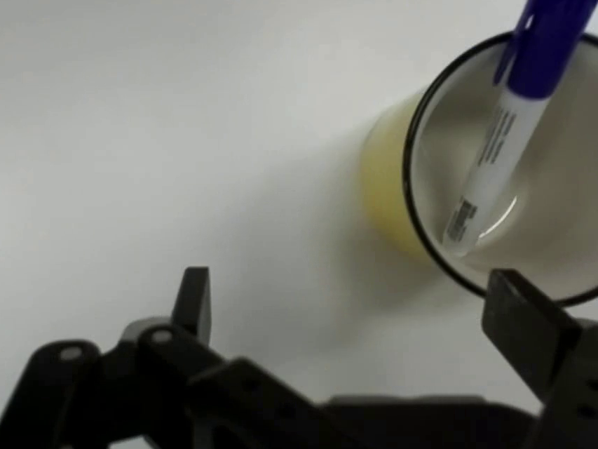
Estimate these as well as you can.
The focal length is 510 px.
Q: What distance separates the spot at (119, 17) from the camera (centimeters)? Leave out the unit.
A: 24
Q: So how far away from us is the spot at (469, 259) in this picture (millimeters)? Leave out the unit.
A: 249
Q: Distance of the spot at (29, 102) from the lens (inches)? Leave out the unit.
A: 9
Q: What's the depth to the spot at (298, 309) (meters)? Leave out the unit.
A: 0.27
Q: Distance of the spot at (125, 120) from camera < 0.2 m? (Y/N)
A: N
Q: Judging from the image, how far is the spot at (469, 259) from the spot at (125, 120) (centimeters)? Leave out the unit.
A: 18
